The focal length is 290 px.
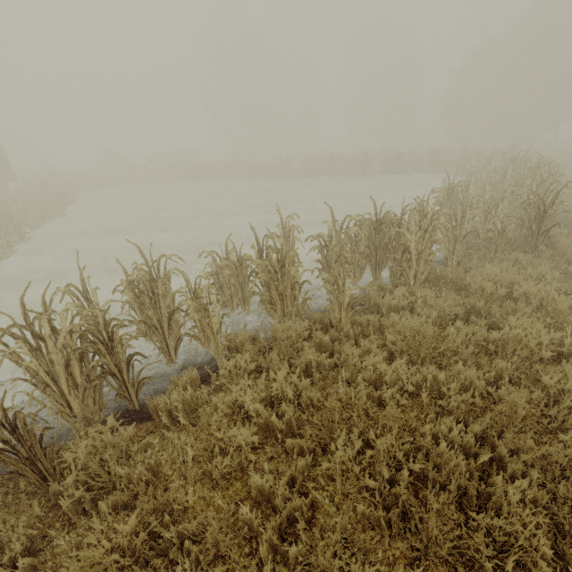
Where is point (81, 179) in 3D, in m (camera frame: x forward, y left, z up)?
(24.88, 17.76, 9.29)

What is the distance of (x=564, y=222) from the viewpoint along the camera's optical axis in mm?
8555

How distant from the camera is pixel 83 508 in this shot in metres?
2.90

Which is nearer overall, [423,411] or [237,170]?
[423,411]

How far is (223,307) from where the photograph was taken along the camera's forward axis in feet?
20.7

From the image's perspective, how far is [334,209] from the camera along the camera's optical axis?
15867 mm

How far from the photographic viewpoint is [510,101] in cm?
3008

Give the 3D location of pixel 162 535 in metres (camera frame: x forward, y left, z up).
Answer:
(2.65, 1.15, -2.31)

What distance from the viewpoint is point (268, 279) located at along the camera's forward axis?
15.2 feet

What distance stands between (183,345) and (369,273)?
193 inches

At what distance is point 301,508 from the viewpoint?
265 cm

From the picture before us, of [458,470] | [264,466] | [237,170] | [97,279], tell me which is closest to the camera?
[458,470]

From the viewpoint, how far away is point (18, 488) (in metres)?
2.94

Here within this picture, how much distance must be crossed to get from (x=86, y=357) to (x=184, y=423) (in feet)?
5.38

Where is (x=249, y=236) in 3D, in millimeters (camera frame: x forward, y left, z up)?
(12562, 1590, 2179)

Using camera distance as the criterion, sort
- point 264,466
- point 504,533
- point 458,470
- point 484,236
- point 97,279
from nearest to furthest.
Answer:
point 504,533 < point 458,470 < point 264,466 < point 484,236 < point 97,279

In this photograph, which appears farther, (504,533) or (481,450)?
(481,450)

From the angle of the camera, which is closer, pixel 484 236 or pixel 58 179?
pixel 484 236

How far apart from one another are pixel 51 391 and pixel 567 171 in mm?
23803

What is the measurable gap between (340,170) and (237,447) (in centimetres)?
2655

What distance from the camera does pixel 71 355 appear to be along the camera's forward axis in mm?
3373
